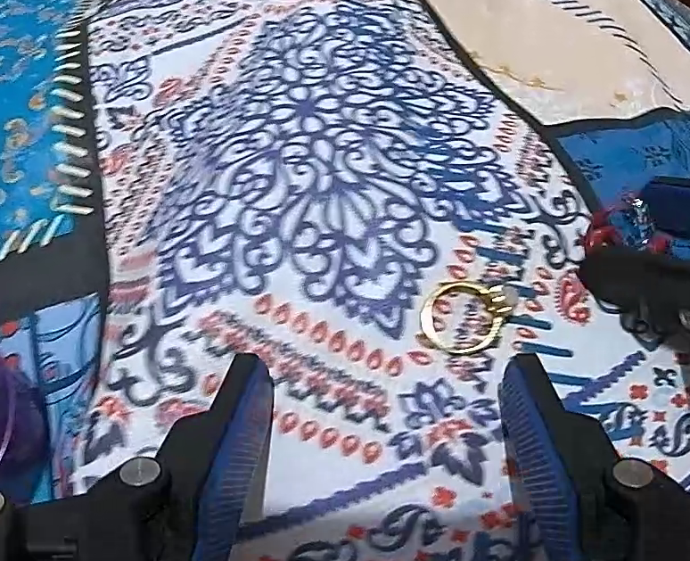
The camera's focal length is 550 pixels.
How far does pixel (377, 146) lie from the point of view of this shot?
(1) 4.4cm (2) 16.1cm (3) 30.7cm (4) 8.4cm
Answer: 2
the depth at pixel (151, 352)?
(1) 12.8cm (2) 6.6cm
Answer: 1
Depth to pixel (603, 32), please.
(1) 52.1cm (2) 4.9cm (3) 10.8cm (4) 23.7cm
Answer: 4
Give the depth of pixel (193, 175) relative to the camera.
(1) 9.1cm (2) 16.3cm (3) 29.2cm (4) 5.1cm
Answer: 2
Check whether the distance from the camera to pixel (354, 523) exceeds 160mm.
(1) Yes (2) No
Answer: 2
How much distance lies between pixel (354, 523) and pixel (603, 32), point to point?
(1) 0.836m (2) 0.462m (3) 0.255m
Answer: 3
